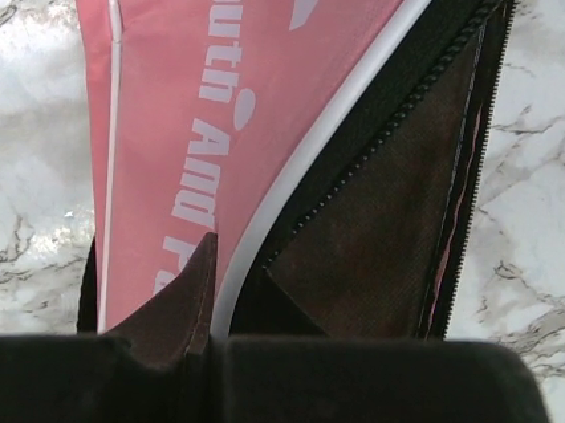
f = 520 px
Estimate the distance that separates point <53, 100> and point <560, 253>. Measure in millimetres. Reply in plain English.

Measured point to point, point <53, 100> and point <560, 253> are 240 millimeters apart.

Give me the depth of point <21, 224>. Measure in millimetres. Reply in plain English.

As far as I can tell, point <21, 224> is 218 millimeters from the camera.

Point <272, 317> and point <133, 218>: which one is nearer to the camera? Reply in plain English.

Point <272, 317> and point <133, 218> differ in depth, and the closer of them is point <272, 317>.

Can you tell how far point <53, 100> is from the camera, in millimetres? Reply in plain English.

As far as I can tell, point <53, 100> is 200 millimeters from the camera.

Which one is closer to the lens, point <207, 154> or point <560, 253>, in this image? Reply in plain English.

Comparing how far point <207, 154> and point <560, 253> are from the camera, the nearer is point <207, 154>.

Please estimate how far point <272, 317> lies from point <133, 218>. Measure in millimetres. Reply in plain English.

Point <272, 317> and point <133, 218> sit about 102 millimeters from each other.

